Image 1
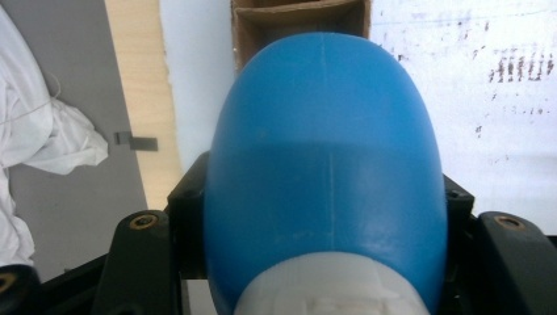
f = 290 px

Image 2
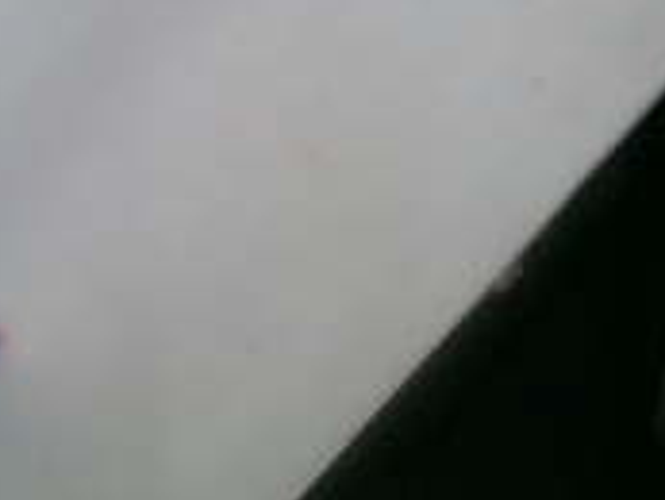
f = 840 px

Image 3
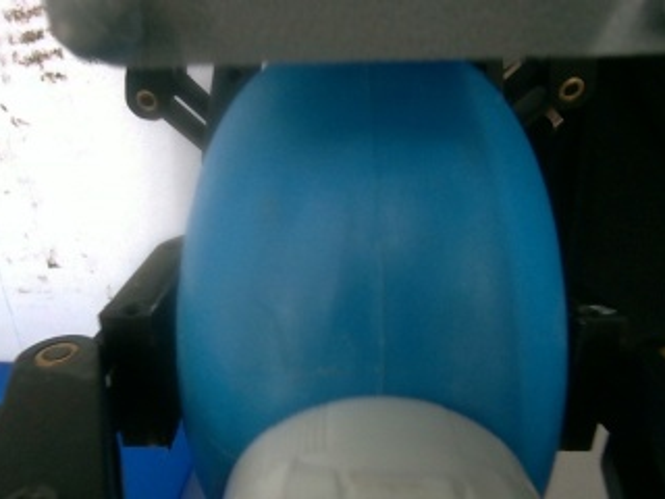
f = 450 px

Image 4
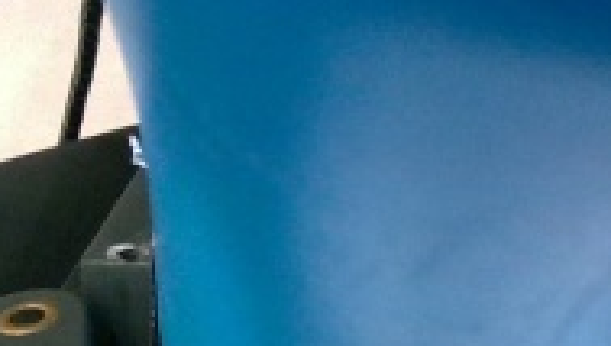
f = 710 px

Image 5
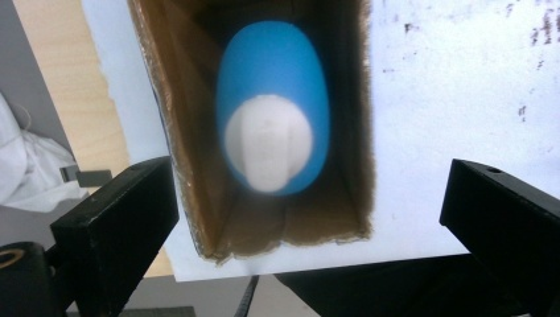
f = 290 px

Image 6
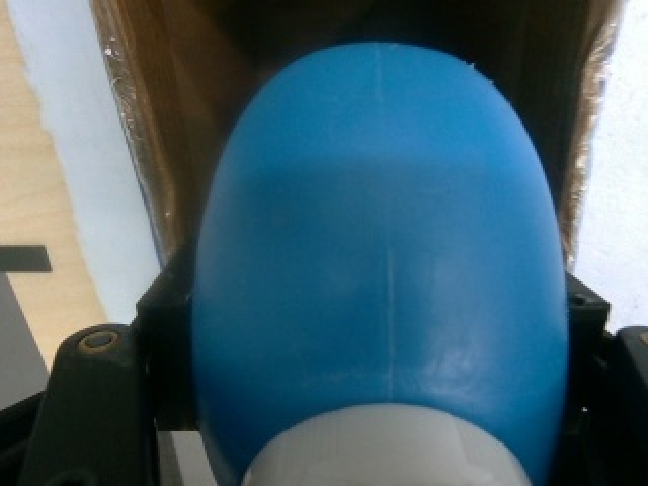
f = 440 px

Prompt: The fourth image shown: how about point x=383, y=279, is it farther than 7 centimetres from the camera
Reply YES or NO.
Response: NO

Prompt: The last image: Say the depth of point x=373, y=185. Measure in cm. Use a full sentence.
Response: Point x=373, y=185 lies at roughly 6.7 centimetres from the camera.

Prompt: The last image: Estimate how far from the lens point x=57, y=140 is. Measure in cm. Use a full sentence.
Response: The depth at point x=57, y=140 is 26.0 centimetres.

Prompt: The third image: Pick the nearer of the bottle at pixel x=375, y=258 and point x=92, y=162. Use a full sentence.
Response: For the bottle at pixel x=375, y=258 versus point x=92, y=162, closer to the camera is the bottle at pixel x=375, y=258.

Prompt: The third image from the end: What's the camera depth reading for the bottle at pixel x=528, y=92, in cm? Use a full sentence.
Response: The camera is separated from the bottle at pixel x=528, y=92 by 4.4 centimetres.

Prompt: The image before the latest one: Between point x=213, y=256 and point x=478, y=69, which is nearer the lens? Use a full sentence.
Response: Point x=478, y=69 and point x=213, y=256 differ in depth, and the closer of them is point x=213, y=256.

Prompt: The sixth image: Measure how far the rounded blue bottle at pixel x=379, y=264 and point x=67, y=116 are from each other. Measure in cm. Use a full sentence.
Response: The 3D distance between the rounded blue bottle at pixel x=379, y=264 and point x=67, y=116 comes to 26.1 centimetres.

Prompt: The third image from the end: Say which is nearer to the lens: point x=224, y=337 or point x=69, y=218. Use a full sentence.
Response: Measured from the camera, the closer of point x=224, y=337 and point x=69, y=218 is point x=224, y=337.

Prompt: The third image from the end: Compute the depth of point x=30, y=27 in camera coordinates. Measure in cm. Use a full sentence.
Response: The depth of point x=30, y=27 is 141.9 centimetres.

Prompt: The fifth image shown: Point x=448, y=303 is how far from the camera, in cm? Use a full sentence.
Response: As far as I can tell, point x=448, y=303 is 48.1 centimetres from the camera.

